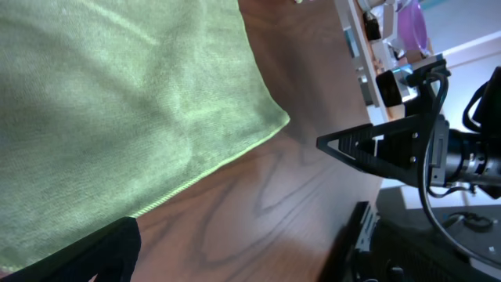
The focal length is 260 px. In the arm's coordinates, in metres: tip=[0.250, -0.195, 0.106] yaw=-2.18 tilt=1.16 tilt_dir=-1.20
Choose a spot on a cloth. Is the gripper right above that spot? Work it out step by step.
Cloth: pixel (138, 105)
Where the gripper would land: (106, 237)
Offset right in the image ≈ -0.002 m
Offset up in the image ≈ 0.095 m
Image right, in the arm's axes = (cos(yaw), sin(yaw)) = (cos(-2.18), sin(-2.18)) = (-0.572, -0.820)
Image up, in the arm's axes = (-sin(yaw), cos(yaw)) = (0.820, -0.572)
Move = offset right × image right + offset up × image up = -0.002 × (-0.572, -0.820) + 0.095 × (0.820, -0.572) = (0.079, -0.053) m
Target = tip + move = (0.250, -0.195) + (0.079, -0.053) = (0.329, -0.248) m
Distance to move = √(0.079² + (-0.053)²) = 0.095 m
Lined up (within 0.02 m)? 0.095 ≥ 0.02, so no
